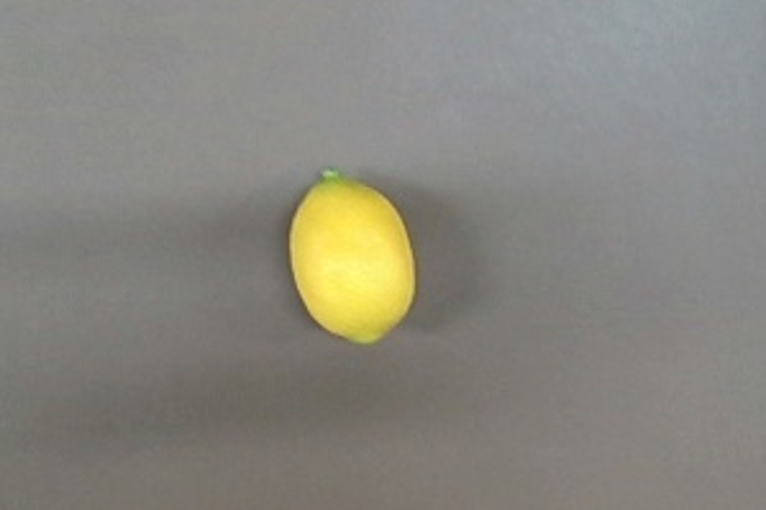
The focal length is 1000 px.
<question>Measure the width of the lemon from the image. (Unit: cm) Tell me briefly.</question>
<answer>The real width of the lemon is roughly 8.0 cm.</answer>
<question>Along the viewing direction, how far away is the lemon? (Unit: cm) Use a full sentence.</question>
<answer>The distance between the camera and the lemon comes out to 50.1 cm.</answer>
